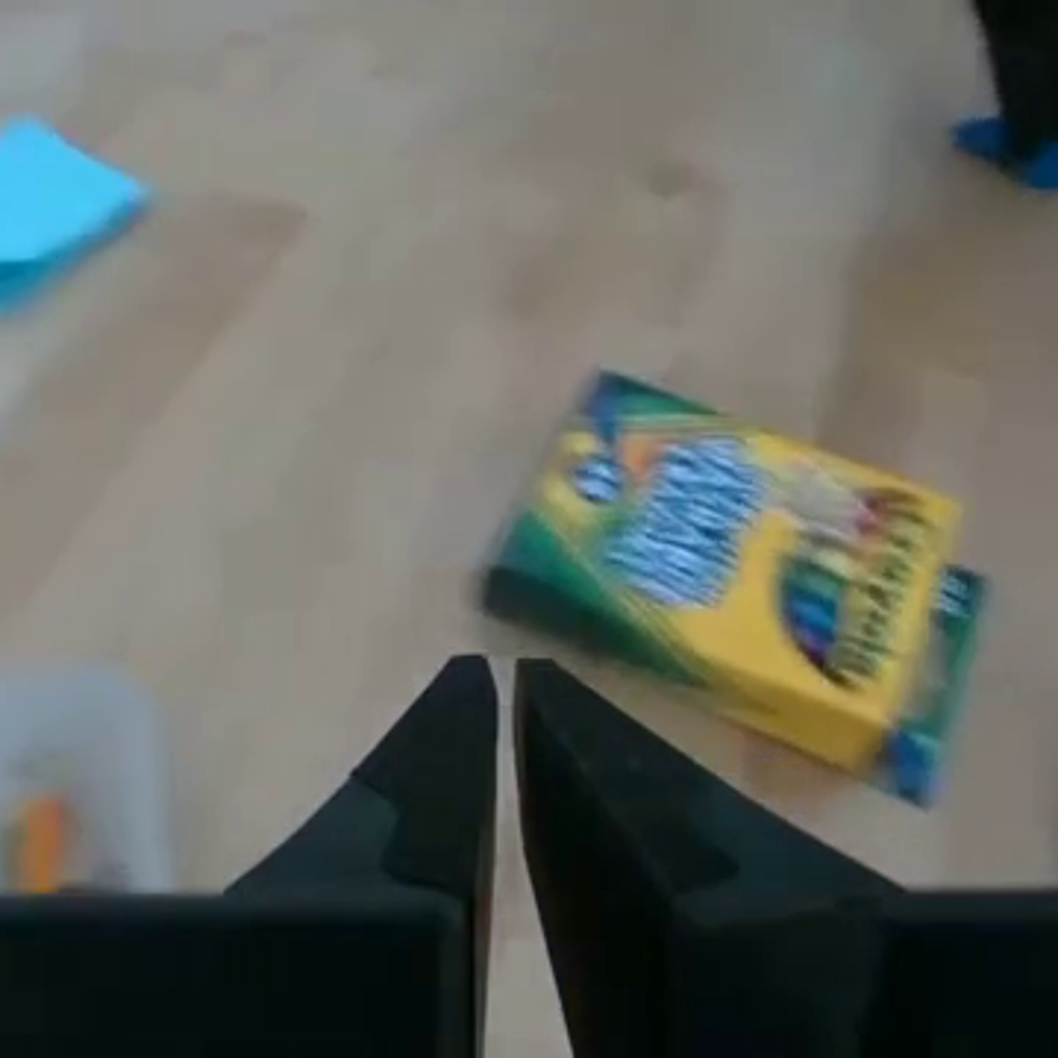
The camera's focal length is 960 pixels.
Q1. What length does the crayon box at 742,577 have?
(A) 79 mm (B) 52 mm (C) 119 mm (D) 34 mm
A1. C

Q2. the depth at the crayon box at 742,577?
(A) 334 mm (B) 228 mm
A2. B

